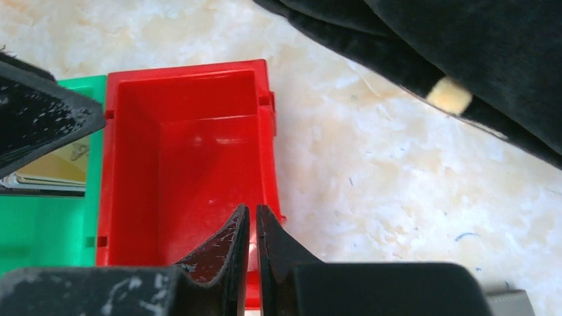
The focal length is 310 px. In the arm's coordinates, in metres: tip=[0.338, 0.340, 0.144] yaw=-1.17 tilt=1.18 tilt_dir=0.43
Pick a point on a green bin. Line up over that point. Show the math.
Green bin: pixel (22, 231)
Going straight down, the gripper lands at: (266, 234)
Gap right in the image ≈ -0.217 m
Gap up in the image ≈ 0.002 m
Image right, in the arm's axes = (cos(yaw), sin(yaw)) = (cos(-1.17), sin(-1.17)) = (0.390, -0.921)
Image up, in the arm's axes = (-sin(yaw), cos(yaw)) = (0.921, 0.390)
Move = gap right * image right + gap up * image up = -0.217 * (0.390, -0.921) + 0.002 * (0.921, 0.390) = (-0.083, 0.201) m
New position = tip + move = (0.338, 0.340) + (-0.083, 0.201) = (0.255, 0.541) m
Length of the move = sqrt((-0.083)^2 + 0.201^2) = 0.217 m
Lined up to begin with (within 0.02 m)? 0.217 >= 0.02, so no
